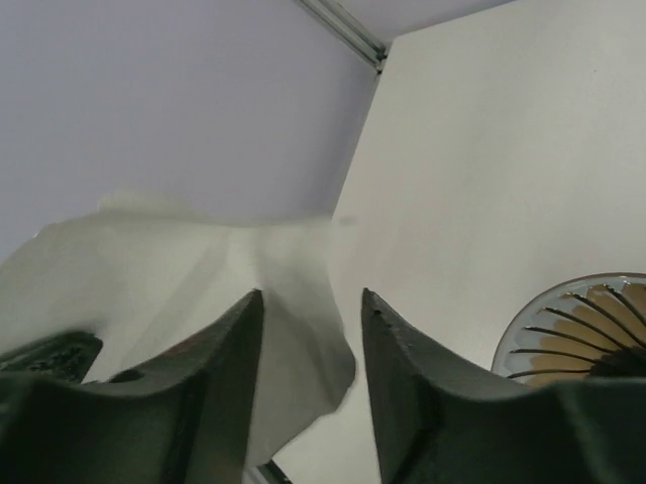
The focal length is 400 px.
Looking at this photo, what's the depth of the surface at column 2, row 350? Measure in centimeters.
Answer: About 11.2 cm.
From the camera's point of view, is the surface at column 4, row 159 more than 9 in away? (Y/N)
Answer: Y
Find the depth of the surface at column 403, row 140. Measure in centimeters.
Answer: 58.3 cm.
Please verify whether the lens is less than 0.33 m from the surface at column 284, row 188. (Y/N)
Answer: N
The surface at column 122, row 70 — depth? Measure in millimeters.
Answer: 500 mm, roughly.
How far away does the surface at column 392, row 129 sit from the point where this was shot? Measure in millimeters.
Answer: It's 607 mm away.
